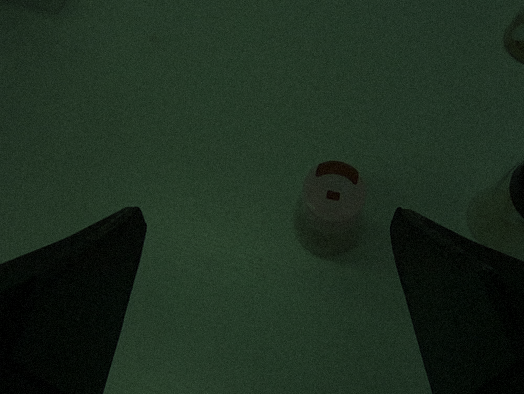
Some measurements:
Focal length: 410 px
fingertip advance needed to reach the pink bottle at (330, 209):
8.4 cm
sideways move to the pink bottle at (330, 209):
4.6 cm to the right
